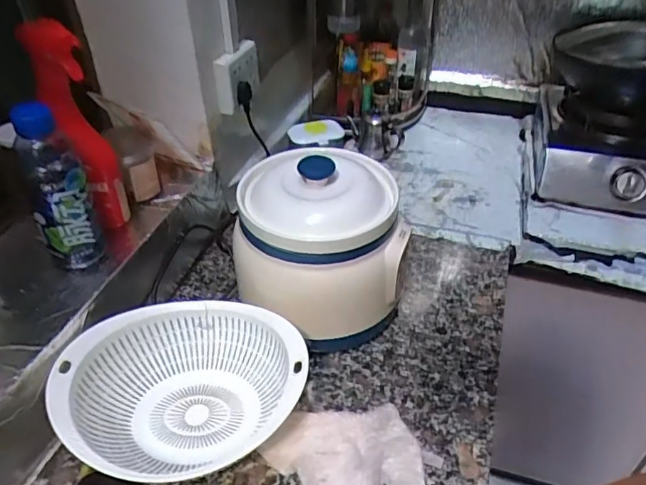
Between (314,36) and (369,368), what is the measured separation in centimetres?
74.4

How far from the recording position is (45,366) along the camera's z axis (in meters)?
0.567

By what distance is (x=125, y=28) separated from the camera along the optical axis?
0.750m

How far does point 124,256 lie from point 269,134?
0.449 m

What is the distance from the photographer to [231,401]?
643mm

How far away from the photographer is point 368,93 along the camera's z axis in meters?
1.206

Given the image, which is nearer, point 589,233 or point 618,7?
point 589,233

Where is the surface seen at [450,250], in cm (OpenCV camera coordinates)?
(21.7, 1.4, 87.0)

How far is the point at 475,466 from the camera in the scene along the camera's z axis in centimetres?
58.3

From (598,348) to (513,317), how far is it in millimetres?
181

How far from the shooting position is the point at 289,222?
0.605 m

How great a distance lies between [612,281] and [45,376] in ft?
2.701

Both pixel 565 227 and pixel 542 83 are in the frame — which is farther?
pixel 542 83

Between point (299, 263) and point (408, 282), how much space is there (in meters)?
0.270

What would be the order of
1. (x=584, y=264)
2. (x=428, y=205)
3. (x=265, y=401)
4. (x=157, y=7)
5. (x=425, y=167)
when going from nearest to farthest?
1. (x=265, y=401)
2. (x=157, y=7)
3. (x=584, y=264)
4. (x=428, y=205)
5. (x=425, y=167)

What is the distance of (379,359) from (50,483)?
16.41 inches

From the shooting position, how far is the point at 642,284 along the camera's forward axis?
820 millimetres

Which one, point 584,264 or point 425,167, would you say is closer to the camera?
point 584,264

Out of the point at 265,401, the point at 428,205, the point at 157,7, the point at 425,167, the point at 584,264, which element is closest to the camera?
the point at 265,401

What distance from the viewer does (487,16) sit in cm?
120.8

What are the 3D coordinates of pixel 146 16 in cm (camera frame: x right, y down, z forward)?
(-25.2, -32.3, 73.2)

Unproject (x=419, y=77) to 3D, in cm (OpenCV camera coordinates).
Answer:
(23.9, -40.8, 126.9)

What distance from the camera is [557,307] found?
91.5cm
